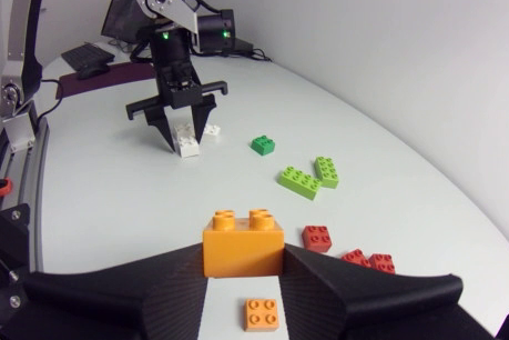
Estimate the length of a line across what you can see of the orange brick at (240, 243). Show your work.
True size ≈ 3.0 cm
Endpoints: (203, 244), (283, 242)
Size in pixels = sqrt((283 - 203)^2 + (244 - 242)^2) = 80 px
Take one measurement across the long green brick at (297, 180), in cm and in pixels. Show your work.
True size ≈ 6.1 cm
Endpoints: (281, 173), (316, 190)
Size in pixels = sqrt((316 - 281)^2 + (190 - 173)^2) = 39 px
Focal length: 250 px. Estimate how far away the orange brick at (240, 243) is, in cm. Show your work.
Depth = focal length * true size / size in pixels = 250 * 3.0 / 80 = 9.4 cm
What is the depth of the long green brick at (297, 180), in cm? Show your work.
Depth = focal length * true size / size in pixels = 250 * 6.1 / 39 = 39.1 cm
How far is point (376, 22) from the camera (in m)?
0.597
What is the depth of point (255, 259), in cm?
9.3
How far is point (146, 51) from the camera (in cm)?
95.7
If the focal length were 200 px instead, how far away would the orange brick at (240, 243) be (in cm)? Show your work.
Depth = focal length * true size / size in pixels = 200 * 3.0 / 80 = 7.5 cm
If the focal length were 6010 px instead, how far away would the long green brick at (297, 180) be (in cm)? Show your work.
Depth = focal length * true size / size in pixels = 6010 * 6.1 / 39 = 940.0 cm
